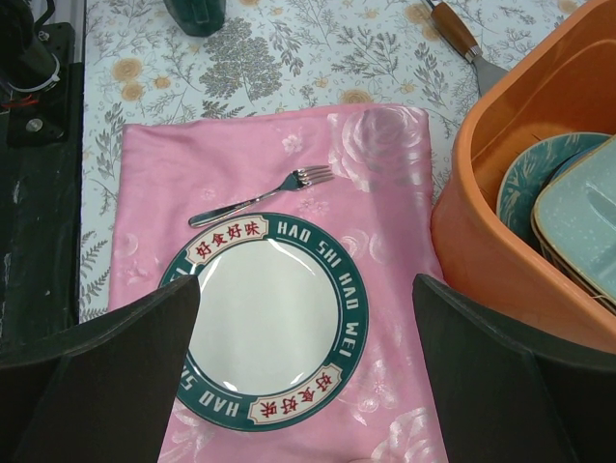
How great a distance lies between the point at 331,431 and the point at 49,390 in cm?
30.5

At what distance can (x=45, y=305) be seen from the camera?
377 millimetres

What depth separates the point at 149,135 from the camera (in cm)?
43.3

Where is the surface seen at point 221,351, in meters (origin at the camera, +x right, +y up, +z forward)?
(-0.080, -0.111, 0.349)

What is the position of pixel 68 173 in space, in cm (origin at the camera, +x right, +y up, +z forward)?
(-28.1, 6.8, 44.2)

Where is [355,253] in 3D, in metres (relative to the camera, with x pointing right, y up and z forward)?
(0.049, -0.023, 0.389)

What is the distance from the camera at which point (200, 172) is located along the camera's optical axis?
16.70 inches

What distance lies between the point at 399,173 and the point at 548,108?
174mm

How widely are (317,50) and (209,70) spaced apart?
144 mm

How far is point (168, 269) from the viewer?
36.4cm

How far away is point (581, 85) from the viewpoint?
36.7 cm

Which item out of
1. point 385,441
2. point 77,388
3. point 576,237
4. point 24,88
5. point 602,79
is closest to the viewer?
point 77,388

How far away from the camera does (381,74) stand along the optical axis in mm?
486

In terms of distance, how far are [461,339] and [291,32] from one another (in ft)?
1.69

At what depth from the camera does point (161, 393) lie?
0.11m

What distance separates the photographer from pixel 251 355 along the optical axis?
348 mm

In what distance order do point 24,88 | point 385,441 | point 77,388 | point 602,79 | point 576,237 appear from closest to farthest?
1. point 77,388
2. point 576,237
3. point 385,441
4. point 602,79
5. point 24,88

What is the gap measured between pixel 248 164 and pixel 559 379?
0.39m

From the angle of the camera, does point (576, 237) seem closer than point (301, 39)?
Yes

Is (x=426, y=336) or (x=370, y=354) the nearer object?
(x=426, y=336)

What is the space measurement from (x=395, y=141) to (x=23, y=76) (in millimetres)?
440

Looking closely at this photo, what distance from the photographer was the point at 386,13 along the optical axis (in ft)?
1.73
